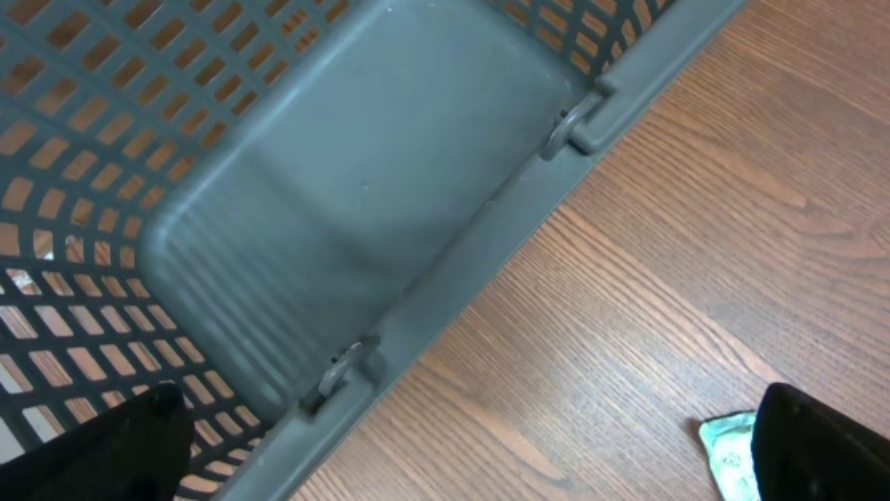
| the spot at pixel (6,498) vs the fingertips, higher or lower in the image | lower |
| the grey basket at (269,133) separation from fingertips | 0.404 m |
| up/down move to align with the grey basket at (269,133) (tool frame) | 0.048 m down |
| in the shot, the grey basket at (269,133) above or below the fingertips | above |
